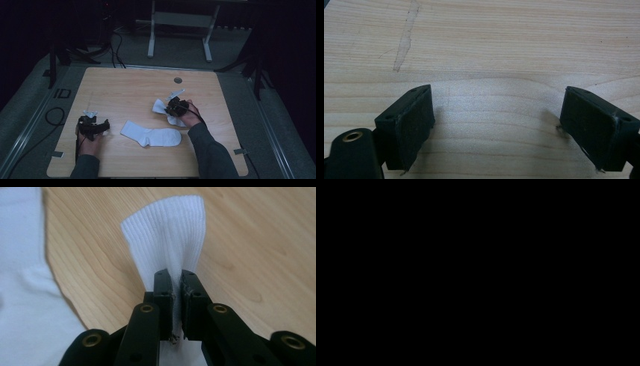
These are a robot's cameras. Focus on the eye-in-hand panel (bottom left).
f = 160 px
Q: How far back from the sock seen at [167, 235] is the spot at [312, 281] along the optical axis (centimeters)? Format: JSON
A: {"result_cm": 6.5}
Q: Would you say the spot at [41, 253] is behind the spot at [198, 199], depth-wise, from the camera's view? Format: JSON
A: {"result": true}
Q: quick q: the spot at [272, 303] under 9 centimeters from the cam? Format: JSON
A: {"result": false}
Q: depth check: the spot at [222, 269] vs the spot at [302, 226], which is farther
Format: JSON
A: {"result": "spot at [302, 226]"}
